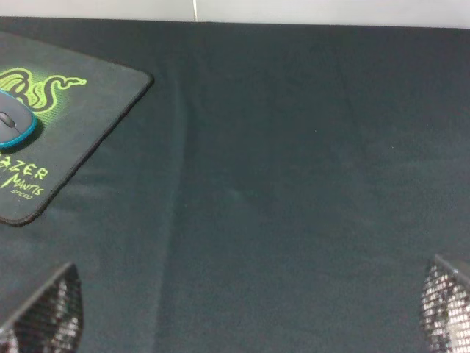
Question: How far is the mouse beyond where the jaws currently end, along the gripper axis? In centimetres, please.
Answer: 36.7 cm

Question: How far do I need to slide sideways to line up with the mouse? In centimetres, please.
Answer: Left 23.3 cm

